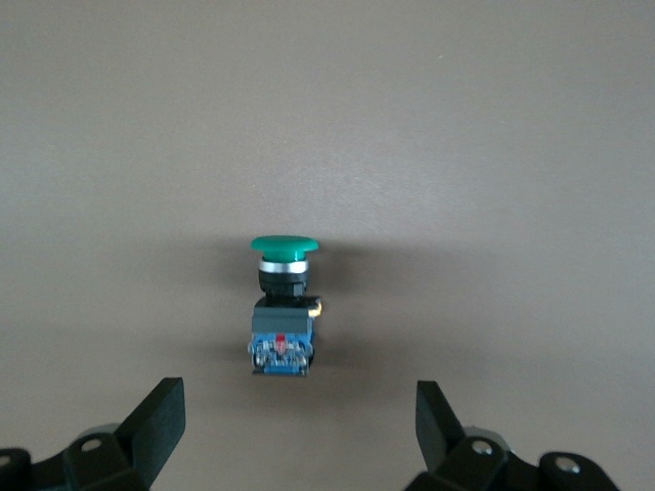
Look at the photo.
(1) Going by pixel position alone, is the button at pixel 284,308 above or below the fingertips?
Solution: Above
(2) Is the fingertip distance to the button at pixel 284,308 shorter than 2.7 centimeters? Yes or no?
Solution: No
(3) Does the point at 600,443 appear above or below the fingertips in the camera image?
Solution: Below
